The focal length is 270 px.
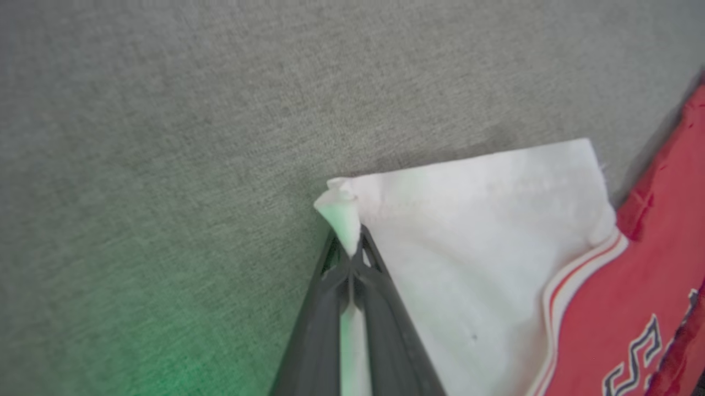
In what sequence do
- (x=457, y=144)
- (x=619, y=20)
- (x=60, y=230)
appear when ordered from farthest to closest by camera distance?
(x=619, y=20), (x=457, y=144), (x=60, y=230)

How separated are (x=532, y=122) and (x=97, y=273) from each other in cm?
20.3

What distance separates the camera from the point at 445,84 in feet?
0.427

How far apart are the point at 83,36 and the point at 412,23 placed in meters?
0.122

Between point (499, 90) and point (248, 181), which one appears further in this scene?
point (499, 90)

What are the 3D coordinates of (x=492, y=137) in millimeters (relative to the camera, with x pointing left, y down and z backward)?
(-73, -26, -140)

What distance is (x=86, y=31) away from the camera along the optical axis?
0.080 meters

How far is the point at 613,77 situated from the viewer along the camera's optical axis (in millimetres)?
176

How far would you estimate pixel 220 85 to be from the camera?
9.4 centimetres

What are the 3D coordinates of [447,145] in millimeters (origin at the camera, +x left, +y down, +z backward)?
(-46, -20, -130)

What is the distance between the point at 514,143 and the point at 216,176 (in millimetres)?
143

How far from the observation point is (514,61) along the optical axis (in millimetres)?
148

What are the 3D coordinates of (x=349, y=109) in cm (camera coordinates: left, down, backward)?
(0.0, -3.2, -11.2)

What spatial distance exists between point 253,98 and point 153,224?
2.12 inches

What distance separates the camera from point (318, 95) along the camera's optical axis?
4.20 inches

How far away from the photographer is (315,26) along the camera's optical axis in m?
0.106

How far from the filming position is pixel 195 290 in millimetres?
92

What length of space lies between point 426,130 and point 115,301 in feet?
0.437

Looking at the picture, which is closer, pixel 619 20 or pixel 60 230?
pixel 60 230

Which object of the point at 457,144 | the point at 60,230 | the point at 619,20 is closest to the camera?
the point at 60,230

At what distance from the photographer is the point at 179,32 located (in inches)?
3.50

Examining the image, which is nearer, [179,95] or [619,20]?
[179,95]

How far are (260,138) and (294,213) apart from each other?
3.0 cm
